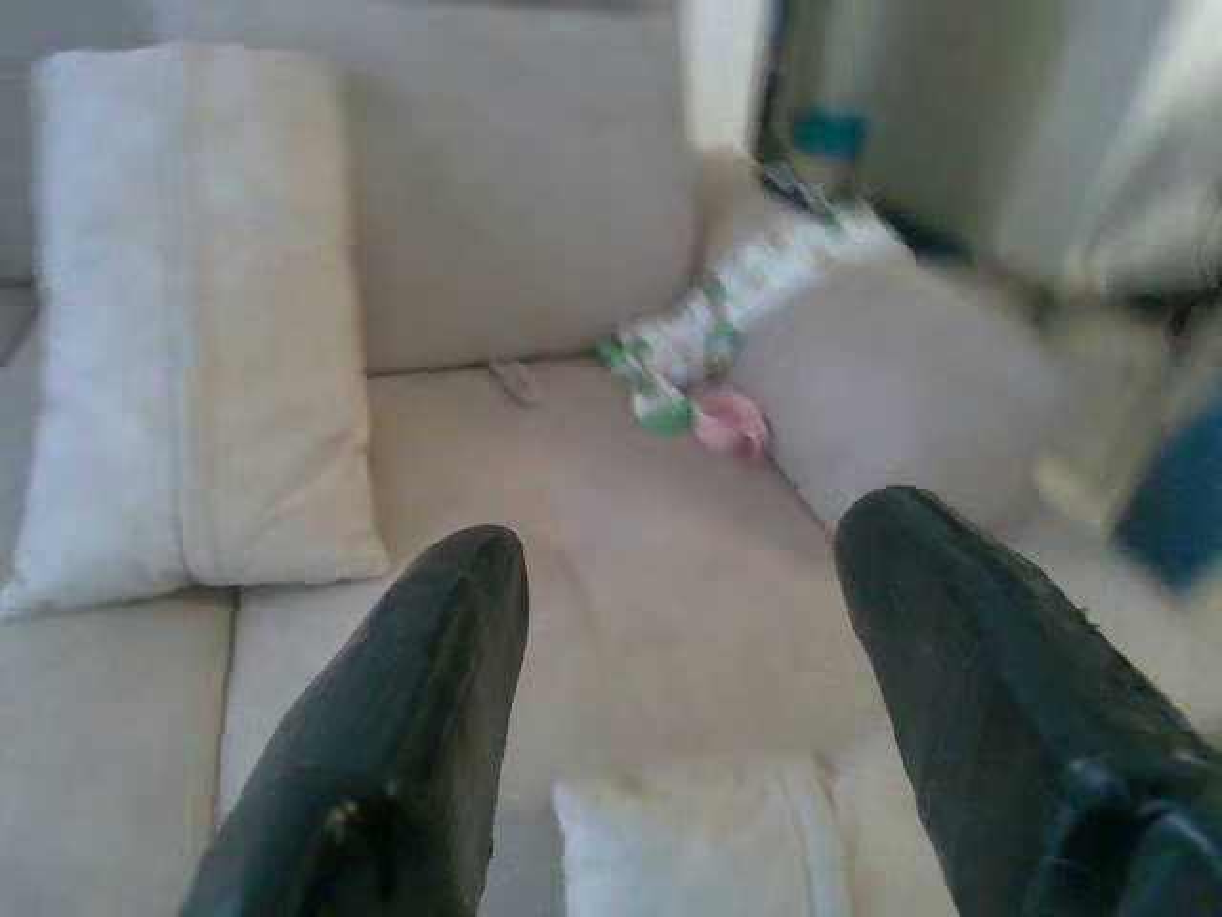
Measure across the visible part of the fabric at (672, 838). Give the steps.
Real span ~ 14.9 cm
Edge pixels: (566, 838), (839, 838)
Apparent span = 839 - 566 = 273 px
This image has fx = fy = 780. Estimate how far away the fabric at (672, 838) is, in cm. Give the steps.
Distance = focal length * real span / apparent span = 780 * 14.9 / 273 = 42.6 cm
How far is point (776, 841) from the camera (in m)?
0.418
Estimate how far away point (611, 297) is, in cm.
100.3
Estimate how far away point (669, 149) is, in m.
0.971
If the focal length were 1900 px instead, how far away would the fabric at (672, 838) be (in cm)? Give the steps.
Distance = focal length * real span / apparent span = 1900 * 14.9 / 273 = 103.7 cm
